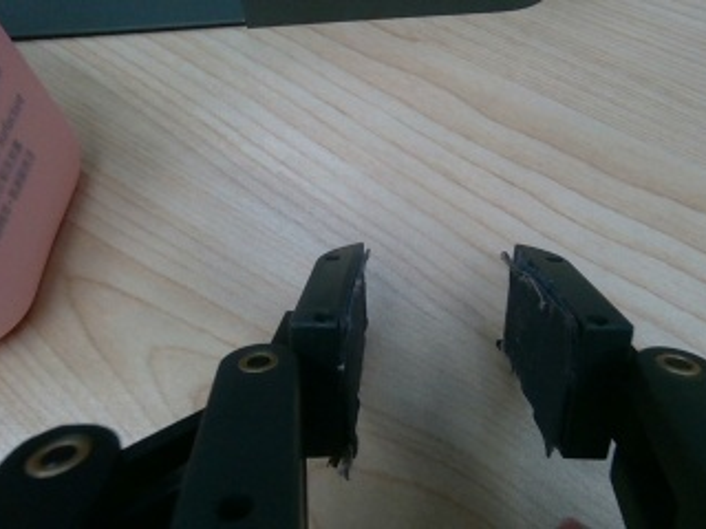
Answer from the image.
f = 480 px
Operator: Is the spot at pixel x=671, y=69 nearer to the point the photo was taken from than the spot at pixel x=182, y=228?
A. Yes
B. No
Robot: B
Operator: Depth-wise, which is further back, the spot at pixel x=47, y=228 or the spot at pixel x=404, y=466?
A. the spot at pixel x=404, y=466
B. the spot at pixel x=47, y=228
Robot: B
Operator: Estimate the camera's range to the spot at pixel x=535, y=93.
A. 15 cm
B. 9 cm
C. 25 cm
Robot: A
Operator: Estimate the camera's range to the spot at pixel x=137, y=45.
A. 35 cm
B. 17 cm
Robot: B
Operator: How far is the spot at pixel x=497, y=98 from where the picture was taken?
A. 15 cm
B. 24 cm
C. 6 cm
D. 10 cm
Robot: A
